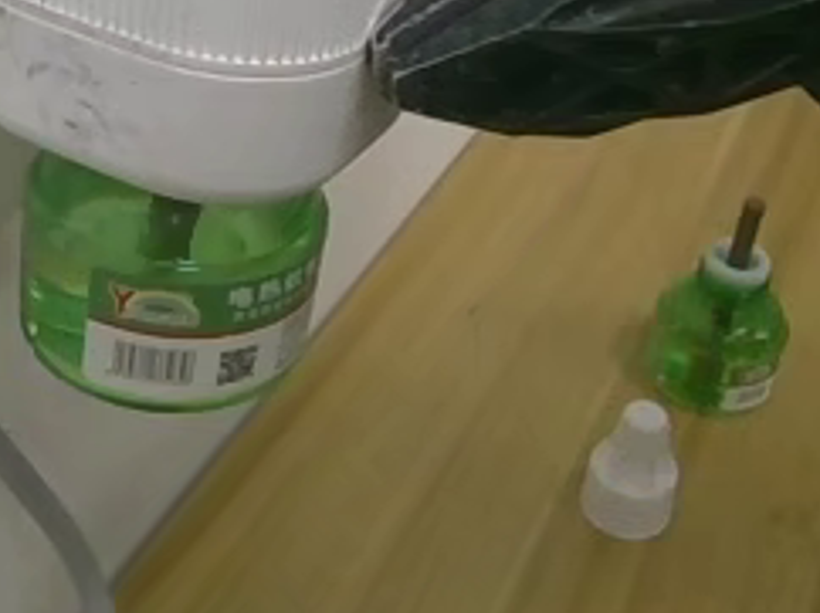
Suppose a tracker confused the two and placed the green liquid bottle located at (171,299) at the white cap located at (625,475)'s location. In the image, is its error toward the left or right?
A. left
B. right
B
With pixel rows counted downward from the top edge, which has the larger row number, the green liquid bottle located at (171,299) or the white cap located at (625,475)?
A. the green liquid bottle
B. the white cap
B
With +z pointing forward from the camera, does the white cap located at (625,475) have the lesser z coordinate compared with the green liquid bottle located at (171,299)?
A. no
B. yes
A
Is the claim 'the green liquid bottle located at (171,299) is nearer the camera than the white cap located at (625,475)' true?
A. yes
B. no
A
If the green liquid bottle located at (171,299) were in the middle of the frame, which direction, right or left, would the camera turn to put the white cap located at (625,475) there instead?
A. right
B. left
A
